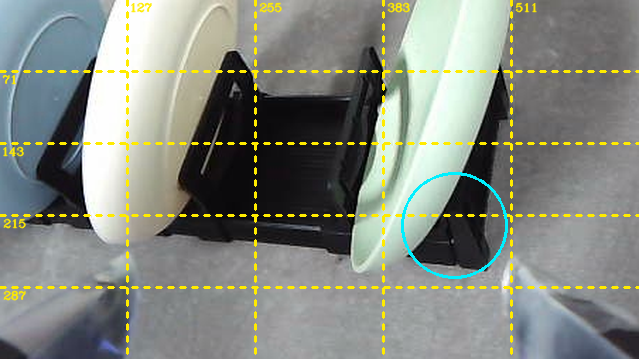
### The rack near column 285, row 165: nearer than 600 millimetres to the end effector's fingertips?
Yes

